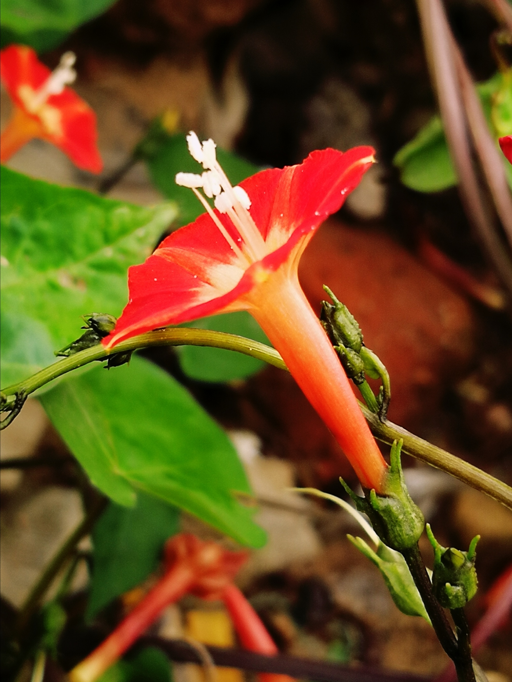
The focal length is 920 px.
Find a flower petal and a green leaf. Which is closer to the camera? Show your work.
Flower petal: pixel (212, 259), depth: about 7.2 cm
Green leaf: pixel (153, 444), depth: about 10.3 cm
Comparison: 7.2 < 10.3
Closer to the camera: flower petal
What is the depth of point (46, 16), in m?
0.120
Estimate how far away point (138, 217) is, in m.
0.096
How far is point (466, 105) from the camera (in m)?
0.104
